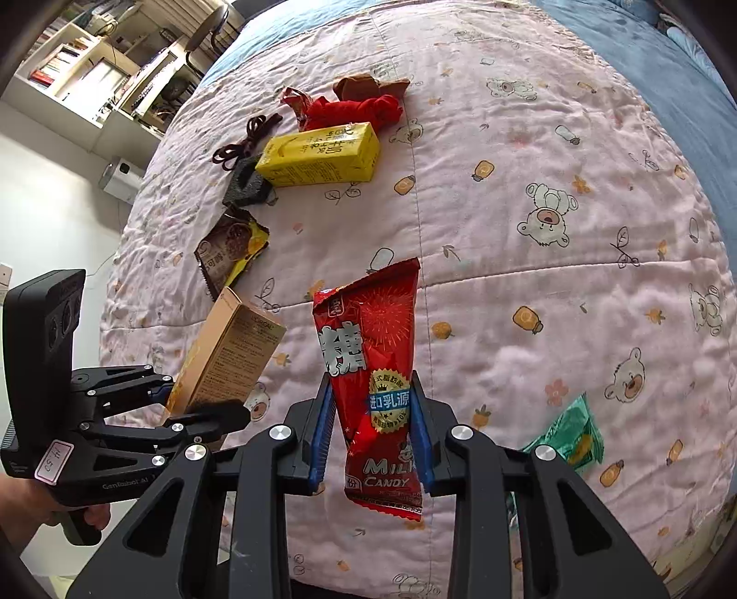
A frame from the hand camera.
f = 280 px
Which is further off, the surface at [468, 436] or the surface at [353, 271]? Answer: The surface at [353, 271].
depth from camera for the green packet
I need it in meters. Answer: Roughly 0.132 m.
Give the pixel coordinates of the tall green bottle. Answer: I can't answer that: there isn't a tall green bottle in the photo.
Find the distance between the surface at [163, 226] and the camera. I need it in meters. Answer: Roughly 0.379 m.
